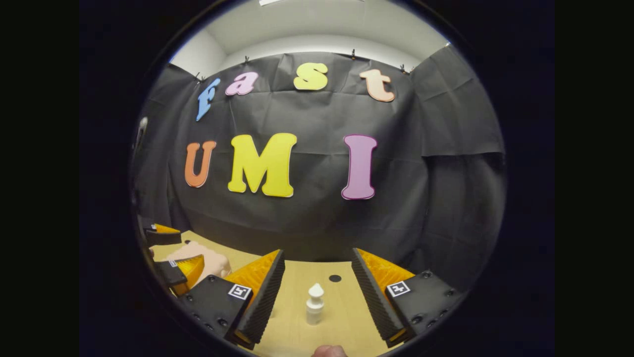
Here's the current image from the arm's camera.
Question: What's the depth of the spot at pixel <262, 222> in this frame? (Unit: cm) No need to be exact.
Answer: That's 78 centimetres.

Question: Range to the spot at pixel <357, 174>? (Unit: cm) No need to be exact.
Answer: Approximately 73 centimetres.

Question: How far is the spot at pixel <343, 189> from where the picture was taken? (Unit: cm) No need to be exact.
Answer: I'd say 74 centimetres.

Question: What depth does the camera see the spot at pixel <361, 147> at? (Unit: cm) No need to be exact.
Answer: 71 centimetres from the camera.

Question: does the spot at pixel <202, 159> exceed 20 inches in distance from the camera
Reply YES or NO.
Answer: YES

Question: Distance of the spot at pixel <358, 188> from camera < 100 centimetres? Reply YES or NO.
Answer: YES

